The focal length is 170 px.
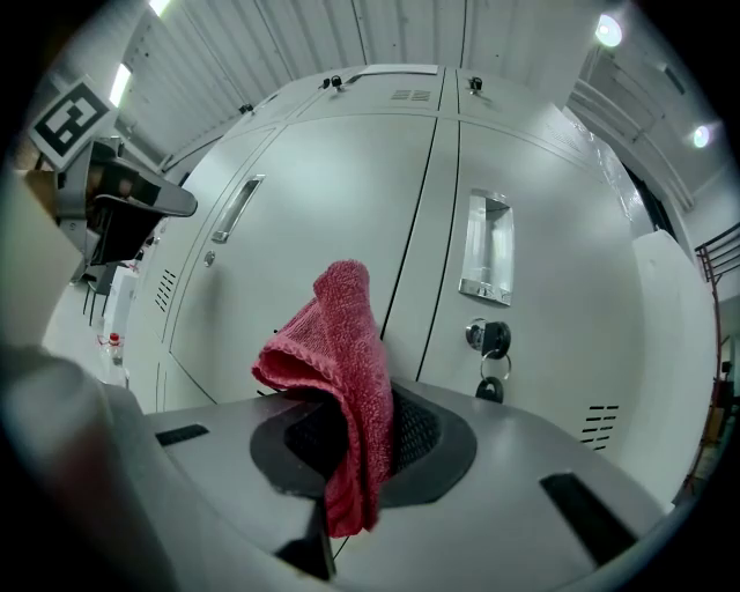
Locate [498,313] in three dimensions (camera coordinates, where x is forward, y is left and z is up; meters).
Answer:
(0.109, -0.093, -0.016)

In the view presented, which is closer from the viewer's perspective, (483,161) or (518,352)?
(518,352)

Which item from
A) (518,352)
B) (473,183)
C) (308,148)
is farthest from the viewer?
(308,148)

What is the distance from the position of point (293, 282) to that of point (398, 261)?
88 millimetres

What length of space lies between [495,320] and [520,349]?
30 mm

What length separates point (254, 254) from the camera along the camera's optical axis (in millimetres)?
156

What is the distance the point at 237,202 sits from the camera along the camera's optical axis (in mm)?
186

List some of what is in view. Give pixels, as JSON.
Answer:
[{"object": "red cloth", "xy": [338, 346]}]

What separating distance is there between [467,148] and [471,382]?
236 millimetres

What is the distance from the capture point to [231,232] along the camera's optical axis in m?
0.172

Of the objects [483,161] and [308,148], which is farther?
[308,148]

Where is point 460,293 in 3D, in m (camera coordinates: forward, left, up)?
(0.117, -0.065, -0.001)

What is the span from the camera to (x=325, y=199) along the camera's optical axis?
0.519 ft

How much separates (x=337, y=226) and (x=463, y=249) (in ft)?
0.351

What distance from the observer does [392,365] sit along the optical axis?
0.369ft

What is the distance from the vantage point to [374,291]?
12.7cm

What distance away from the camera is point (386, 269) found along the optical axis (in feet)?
0.426

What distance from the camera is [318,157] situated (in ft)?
0.590
